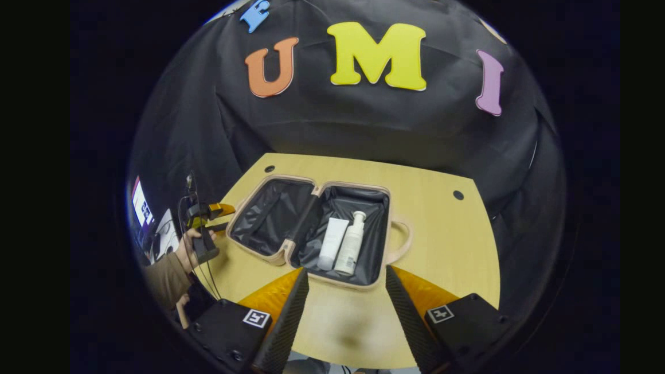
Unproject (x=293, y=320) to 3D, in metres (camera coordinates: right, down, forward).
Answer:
(-0.027, 0.095, 0.089)

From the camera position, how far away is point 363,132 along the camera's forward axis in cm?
76.3

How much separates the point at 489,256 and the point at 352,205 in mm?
489

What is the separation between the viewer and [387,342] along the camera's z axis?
0.263 metres

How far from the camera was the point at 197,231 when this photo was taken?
36.3 cm

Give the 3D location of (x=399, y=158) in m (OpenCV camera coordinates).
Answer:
(0.295, -0.151, 0.799)

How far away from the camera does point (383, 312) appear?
1.083 feet

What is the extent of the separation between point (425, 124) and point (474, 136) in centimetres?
23.2

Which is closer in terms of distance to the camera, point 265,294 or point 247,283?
point 265,294

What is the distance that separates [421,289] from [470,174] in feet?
2.880

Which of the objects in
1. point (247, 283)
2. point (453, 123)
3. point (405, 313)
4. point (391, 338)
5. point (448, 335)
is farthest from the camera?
point (453, 123)

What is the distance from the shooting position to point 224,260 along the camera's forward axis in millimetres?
465

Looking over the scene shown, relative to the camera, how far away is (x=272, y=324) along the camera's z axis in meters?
0.070

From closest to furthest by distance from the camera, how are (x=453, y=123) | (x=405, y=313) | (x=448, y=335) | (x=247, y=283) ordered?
(x=448, y=335)
(x=405, y=313)
(x=247, y=283)
(x=453, y=123)

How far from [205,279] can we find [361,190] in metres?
0.586

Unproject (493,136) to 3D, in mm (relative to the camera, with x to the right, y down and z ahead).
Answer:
(681, -278, 563)

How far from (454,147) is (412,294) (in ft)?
2.619

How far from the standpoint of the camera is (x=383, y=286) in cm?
38.8

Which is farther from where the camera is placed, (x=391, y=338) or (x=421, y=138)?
(x=421, y=138)

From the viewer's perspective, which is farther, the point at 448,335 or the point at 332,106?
the point at 332,106

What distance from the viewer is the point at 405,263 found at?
43.6 centimetres

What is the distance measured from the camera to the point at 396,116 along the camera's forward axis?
0.678 meters

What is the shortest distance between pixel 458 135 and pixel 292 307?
838 millimetres
